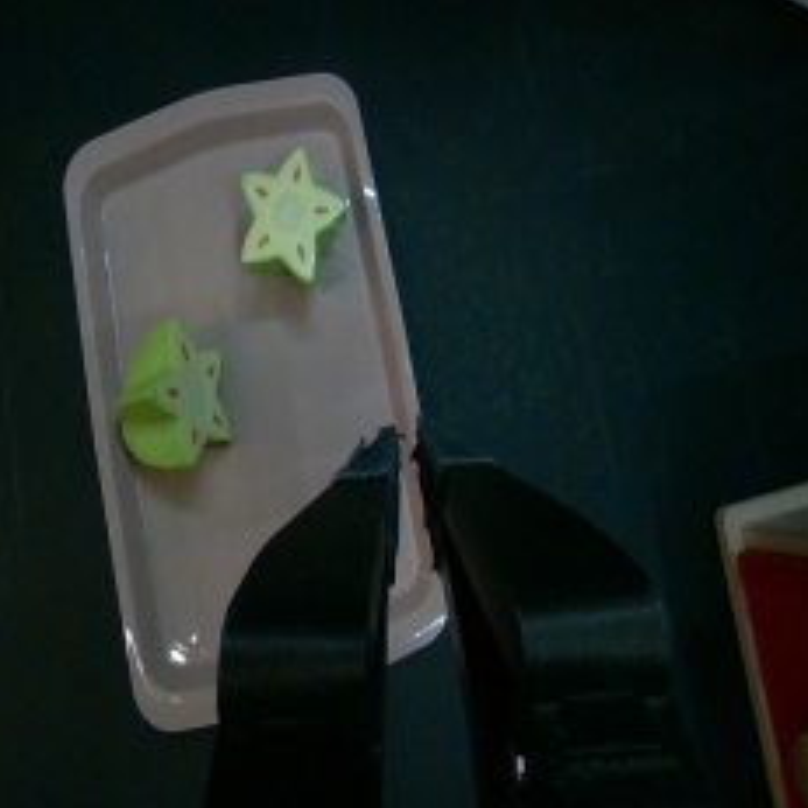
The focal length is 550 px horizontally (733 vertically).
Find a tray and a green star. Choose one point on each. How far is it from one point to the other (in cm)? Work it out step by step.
Tray: at (159, 215), depth ≈ 27.1 cm
Green star: at (292, 215), depth ≈ 24.2 cm
Gap in the image plane ≈ 7.1 cm
Depth gap = 27.1 - 24.2 = 2.9 cm
Straight-line distance = √(gap in the image plane² + depth gap²) = √(7.1² + 2.9²) = 7.7 cm
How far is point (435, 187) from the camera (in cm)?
27.8
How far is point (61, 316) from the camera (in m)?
0.265
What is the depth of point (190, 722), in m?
0.239
